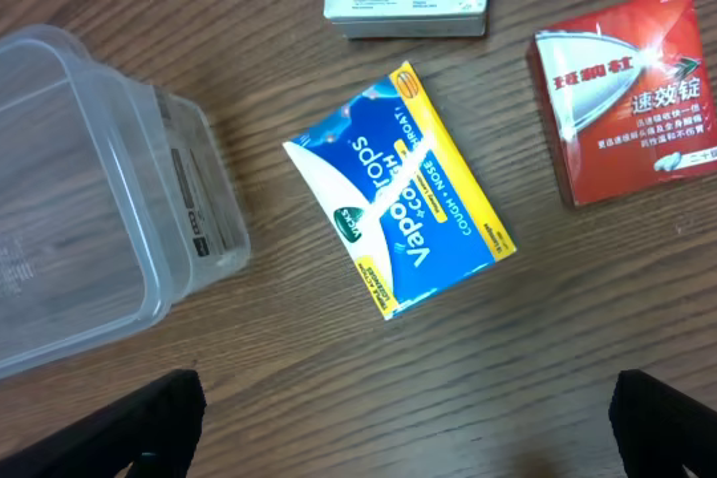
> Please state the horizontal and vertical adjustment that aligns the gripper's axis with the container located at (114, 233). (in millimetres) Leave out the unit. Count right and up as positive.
(-198, -48)
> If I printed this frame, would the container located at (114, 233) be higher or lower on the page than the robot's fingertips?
higher
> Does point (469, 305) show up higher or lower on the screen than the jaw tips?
higher
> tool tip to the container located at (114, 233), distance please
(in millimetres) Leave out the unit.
282
